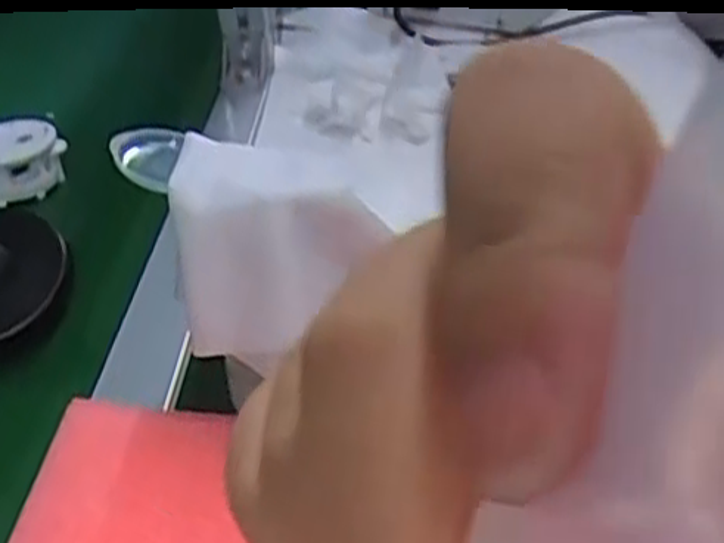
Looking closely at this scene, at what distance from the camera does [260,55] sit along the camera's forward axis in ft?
2.595

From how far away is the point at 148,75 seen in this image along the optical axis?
843 mm

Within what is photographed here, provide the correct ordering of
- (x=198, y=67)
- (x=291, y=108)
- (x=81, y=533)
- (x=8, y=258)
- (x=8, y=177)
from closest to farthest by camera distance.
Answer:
1. (x=81, y=533)
2. (x=8, y=258)
3. (x=8, y=177)
4. (x=291, y=108)
5. (x=198, y=67)

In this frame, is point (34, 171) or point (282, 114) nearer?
point (34, 171)

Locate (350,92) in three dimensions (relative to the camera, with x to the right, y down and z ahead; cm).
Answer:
(-0.8, -12.3, 65.7)

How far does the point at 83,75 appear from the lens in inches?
35.18

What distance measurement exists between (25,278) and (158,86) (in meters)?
0.379

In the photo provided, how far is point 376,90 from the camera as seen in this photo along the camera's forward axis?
65.5cm

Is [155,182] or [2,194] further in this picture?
[2,194]

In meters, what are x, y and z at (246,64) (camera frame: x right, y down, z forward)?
(-0.093, -0.168, 0.775)

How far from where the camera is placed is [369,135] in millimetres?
642

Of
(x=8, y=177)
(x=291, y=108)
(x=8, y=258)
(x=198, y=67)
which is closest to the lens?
(x=8, y=258)

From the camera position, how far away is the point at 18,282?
500 millimetres

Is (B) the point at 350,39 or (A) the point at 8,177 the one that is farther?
(B) the point at 350,39

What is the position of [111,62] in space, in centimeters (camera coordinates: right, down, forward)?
(-22.8, -19.0, 87.1)

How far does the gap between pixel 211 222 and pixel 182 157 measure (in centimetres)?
4.8

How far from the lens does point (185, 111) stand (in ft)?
2.738

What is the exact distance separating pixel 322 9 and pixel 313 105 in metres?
0.117

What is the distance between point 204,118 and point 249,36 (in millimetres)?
86

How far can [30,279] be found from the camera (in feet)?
1.644

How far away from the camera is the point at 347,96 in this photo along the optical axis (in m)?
0.656

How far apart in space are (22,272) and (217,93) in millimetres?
335

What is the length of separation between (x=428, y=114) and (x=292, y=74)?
5.17 inches
